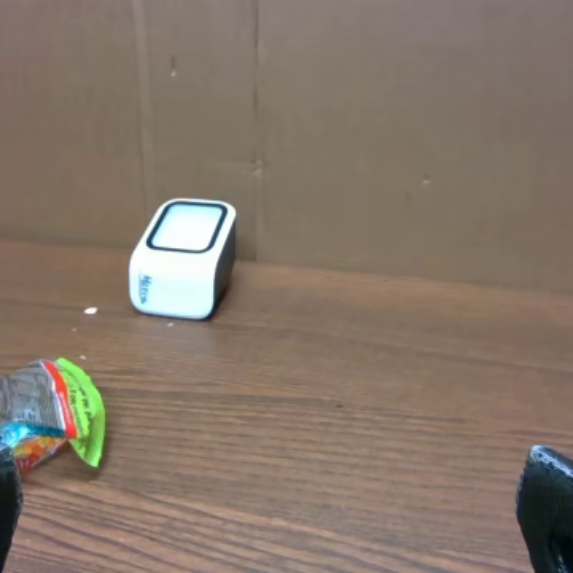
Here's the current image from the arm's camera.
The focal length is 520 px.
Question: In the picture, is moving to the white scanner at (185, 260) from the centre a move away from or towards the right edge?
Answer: away from

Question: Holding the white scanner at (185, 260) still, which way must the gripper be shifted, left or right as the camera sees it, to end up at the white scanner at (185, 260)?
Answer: left

